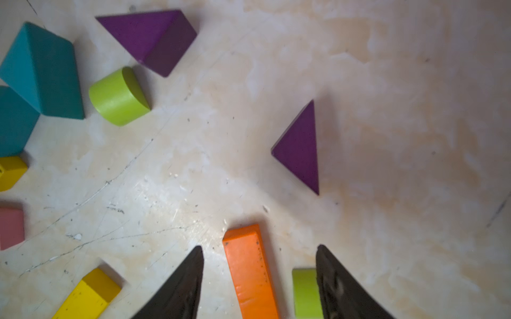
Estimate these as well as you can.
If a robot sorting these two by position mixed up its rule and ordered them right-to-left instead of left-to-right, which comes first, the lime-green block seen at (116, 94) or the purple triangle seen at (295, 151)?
The purple triangle

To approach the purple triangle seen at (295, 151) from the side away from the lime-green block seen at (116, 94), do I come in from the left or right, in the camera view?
Right

